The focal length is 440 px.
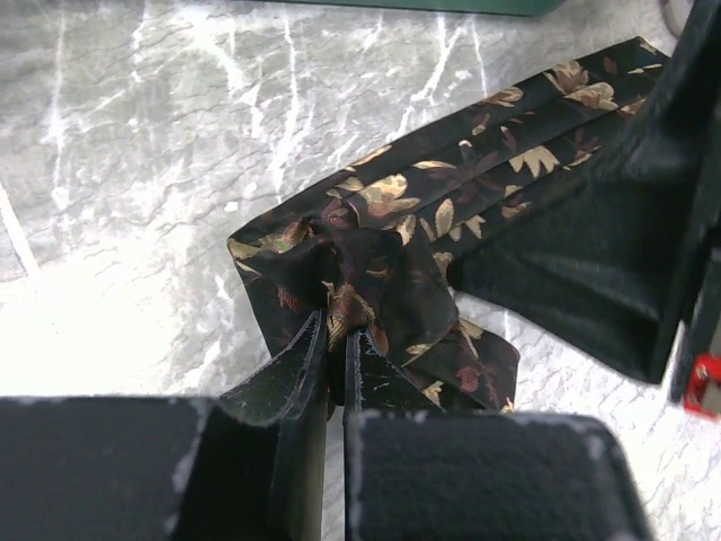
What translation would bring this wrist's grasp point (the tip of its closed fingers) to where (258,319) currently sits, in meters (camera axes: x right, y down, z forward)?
(-0.029, -0.002, 0.003)

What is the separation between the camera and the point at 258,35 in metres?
0.18

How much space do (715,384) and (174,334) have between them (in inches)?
6.39

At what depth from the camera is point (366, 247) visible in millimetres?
147

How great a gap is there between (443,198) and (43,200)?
0.15 metres

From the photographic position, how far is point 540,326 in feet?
0.50

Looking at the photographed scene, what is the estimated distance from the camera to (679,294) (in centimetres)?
10.7

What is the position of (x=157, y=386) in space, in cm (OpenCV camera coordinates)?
(-7.1, 4.0, 15.5)

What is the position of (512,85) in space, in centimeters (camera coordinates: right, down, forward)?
(7.9, -9.7, 22.7)

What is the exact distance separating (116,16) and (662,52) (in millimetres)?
290

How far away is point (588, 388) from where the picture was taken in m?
0.22

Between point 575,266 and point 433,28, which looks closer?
point 575,266

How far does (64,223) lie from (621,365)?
0.19m

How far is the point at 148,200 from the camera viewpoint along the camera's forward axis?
0.16 metres

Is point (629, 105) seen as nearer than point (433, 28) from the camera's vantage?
No

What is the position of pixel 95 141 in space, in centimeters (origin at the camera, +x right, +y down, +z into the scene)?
(-9.5, -4.8, 15.7)

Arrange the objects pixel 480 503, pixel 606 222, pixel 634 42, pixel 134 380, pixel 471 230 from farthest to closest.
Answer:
pixel 634 42 → pixel 471 230 → pixel 134 380 → pixel 606 222 → pixel 480 503

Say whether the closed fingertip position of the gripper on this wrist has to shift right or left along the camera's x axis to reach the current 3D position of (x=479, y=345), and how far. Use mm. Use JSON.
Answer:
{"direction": "right", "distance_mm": 57}

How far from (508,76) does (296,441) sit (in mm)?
227

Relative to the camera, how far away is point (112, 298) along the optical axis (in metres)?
0.15

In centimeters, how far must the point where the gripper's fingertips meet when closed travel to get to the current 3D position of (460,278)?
5.0

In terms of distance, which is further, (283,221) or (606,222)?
(283,221)

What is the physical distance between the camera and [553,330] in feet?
0.49

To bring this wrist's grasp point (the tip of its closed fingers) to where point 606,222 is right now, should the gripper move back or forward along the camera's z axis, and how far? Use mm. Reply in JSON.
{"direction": "back", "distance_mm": 29}

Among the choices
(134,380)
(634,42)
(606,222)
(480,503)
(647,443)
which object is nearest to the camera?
(480,503)

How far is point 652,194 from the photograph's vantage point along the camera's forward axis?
109 millimetres

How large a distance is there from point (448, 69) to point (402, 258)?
0.11m
